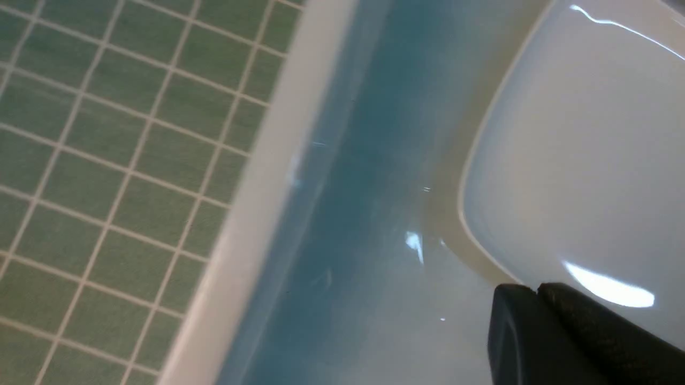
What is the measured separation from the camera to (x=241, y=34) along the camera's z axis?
33.8 centimetres

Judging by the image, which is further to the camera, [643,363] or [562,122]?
[562,122]

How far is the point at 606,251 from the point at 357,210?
0.174 metres

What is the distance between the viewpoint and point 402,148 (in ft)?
1.108

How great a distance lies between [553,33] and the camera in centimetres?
33.8

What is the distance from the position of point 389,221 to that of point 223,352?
0.166 m

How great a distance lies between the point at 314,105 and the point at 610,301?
0.256m

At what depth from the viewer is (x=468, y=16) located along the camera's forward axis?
35.4 centimetres

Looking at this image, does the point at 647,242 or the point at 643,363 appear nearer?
the point at 643,363

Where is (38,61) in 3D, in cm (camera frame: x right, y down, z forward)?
(-20.1, -9.1, 32.0)

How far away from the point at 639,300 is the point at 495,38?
0.688 feet

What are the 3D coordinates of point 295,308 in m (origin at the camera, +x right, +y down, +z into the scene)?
(-0.032, 0.071, 0.314)

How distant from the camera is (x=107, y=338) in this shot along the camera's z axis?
1.001ft

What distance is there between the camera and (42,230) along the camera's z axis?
12.12 inches

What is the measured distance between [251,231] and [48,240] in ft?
0.615

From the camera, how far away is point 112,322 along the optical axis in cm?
30.6

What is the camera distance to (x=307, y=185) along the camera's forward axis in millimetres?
323

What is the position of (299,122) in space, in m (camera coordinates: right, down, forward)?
(-0.019, -0.032, 0.203)

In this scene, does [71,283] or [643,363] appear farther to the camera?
[71,283]

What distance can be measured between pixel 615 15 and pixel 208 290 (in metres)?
0.335

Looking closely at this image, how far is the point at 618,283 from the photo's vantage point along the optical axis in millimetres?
334
